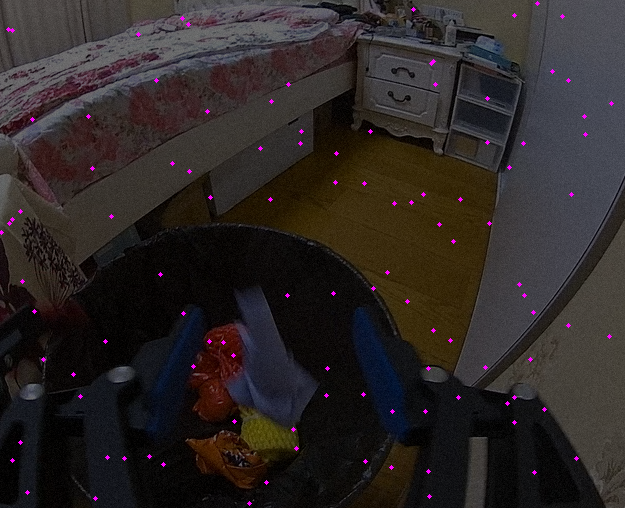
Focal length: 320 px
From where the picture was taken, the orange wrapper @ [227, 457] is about 0.206 metres away.
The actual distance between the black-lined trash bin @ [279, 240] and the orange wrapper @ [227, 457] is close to 0.191 metres.
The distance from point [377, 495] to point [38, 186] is 0.955 metres.
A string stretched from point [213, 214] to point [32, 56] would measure 2.448 metres.
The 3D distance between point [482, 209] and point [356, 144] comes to 0.736 metres.
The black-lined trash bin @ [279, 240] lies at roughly 0.287 metres from the camera.
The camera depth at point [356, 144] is 1.615 metres.
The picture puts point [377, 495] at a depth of 0.554 metres.
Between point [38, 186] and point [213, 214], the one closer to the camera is point [38, 186].
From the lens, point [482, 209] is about 1.252 metres away.
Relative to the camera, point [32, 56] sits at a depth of 1.495 metres.
